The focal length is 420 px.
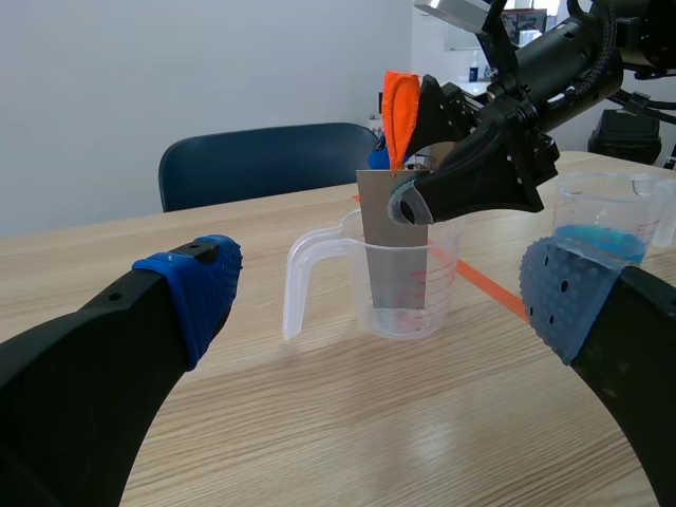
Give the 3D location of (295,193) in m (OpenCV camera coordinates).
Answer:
(-0.076, -0.111, 0.685)

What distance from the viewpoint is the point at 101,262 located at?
0.470 m

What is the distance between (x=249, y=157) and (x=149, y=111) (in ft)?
1.241

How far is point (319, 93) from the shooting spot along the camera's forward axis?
3.477ft

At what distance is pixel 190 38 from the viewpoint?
35.29 inches

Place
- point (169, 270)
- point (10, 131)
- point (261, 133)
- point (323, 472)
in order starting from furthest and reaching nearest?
point (10, 131) > point (261, 133) > point (323, 472) > point (169, 270)

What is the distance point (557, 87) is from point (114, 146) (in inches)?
36.58

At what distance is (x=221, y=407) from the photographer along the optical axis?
266 millimetres

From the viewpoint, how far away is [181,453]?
235 mm

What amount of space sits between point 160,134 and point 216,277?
37.80 inches

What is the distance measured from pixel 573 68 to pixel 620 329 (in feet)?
0.725

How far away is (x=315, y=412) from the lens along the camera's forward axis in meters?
0.260

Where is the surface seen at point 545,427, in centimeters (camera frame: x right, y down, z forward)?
(12.1, 9.9, 24.4)

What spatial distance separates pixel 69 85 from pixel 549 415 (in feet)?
3.309

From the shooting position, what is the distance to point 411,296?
0.980 feet

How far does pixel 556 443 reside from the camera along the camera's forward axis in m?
0.234

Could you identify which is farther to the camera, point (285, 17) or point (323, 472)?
point (285, 17)

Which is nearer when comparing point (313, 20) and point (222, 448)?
point (222, 448)

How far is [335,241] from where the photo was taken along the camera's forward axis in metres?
0.295

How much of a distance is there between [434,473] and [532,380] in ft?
0.346

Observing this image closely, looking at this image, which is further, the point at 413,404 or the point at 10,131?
the point at 10,131

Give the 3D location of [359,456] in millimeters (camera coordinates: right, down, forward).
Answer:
(10, 109, 230)

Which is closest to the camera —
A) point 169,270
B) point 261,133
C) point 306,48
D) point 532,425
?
point 169,270
